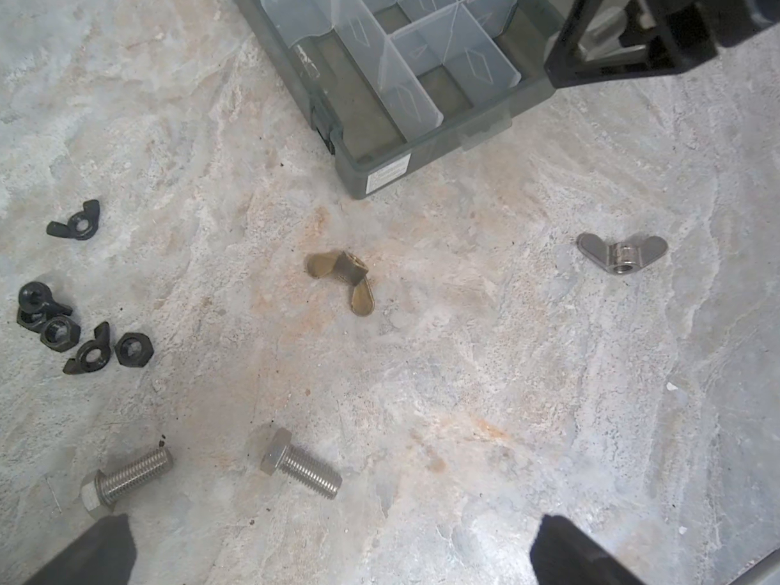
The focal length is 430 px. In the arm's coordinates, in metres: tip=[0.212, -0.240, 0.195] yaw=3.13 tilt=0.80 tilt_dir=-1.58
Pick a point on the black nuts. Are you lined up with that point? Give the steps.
Black nuts: at (73, 334)
Spot straight below the gripper: (330, 480)
Gap right in the picture ≈ -0.174 m
Gap up in the picture ≈ 0.086 m
Picture right, in the arm's axes = (cos(yaw), sin(yaw)) = (cos(3.13), sin(3.13)) = (-1.000, 0.012)
Picture up, in the arm's axes = (-sin(yaw), cos(yaw)) = (-0.012, -1.000)
Move = gap right × picture right + gap up × picture up = -0.174 × (-1.000, 0.012) + 0.086 × (-0.012, -1.000) = (0.173, -0.088) m
Target = tip + move = (0.212, -0.240) + (0.173, -0.088) = (0.385, -0.328) m
Distance to move = √(0.173² + (-0.088)²) = 0.194 m
Lined up (within 0.02 m)? 0.194 ≥ 0.02, so no
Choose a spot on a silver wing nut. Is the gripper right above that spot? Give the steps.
Silver wing nut: at (619, 251)
Spot straight below the gripper: (330, 480)
Gap right in the picture ≈ 0.207 m
Gap up in the picture ≈ 0.139 m
Picture right, in the arm's axes = (cos(yaw), sin(yaw)) = (cos(3.13), sin(3.13)) = (-1.000, 0.012)
Picture up, in the arm's axes = (-sin(yaw), cos(yaw)) = (-0.012, -1.000)
Move = gap right × picture right + gap up × picture up = 0.207 × (-1.000, 0.012) + 0.139 × (-0.012, -1.000) = (-0.209, -0.137) m
Target = tip + move = (0.212, -0.240) + (-0.209, -0.137) = (0.003, -0.377) m
Distance to move = √((-0.209)² + (-0.137)²) = 0.250 m
Lined up (within 0.02 m)? 0.250 ≥ 0.02, so no
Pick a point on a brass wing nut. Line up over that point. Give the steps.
Brass wing nut: at (350, 267)
Spot straight below the gripper: (330, 480)
Gap right in the picture ≈ 0.015 m
Gap up in the picture ≈ 0.127 m
Picture right, in the arm's axes = (cos(yaw), sin(yaw)) = (cos(3.13), sin(3.13)) = (-1.000, 0.012)
Picture up, in the arm's axes = (-sin(yaw), cos(yaw)) = (-0.012, -1.000)
Move = gap right × picture right + gap up × picture up = 0.015 × (-1.000, 0.012) + 0.127 × (-0.012, -1.000) = (-0.017, -0.127) m
Target = tip + move = (0.212, -0.240) + (-0.017, -0.127) = (0.195, -0.367) m
Distance to move = √((-0.017)² + (-0.127)²) = 0.128 m
Lined up to begin with (within 0.02 m)? 0.128 ≥ 0.02, so no
